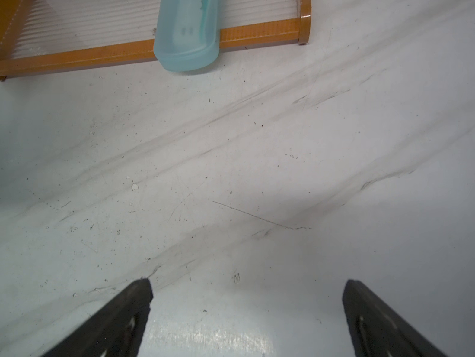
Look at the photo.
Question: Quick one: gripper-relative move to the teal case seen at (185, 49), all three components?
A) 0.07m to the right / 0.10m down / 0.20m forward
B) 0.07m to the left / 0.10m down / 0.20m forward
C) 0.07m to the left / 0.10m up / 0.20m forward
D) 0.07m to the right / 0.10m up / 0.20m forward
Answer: C

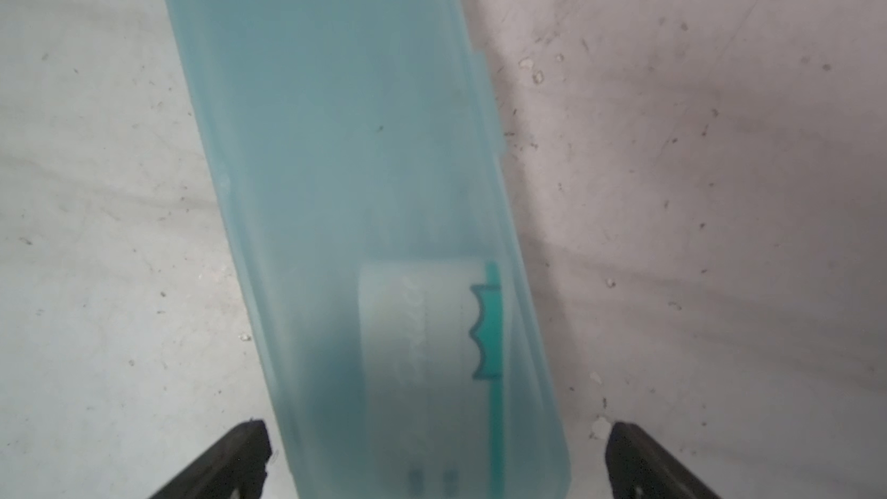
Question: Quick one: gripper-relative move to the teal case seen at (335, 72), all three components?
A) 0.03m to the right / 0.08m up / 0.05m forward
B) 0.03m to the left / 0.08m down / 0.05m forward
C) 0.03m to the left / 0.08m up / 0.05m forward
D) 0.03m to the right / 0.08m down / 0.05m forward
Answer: C

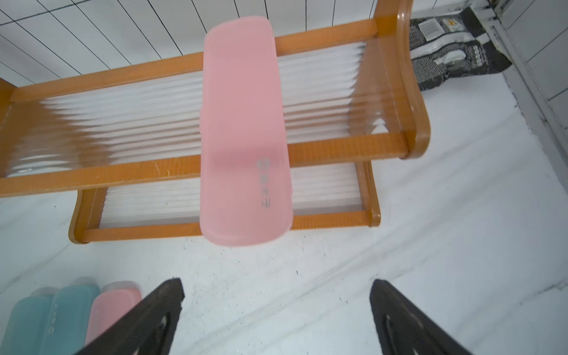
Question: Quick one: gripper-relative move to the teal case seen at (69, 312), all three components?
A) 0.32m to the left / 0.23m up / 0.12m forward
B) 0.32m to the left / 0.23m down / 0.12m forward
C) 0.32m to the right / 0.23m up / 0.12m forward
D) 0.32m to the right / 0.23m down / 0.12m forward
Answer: B

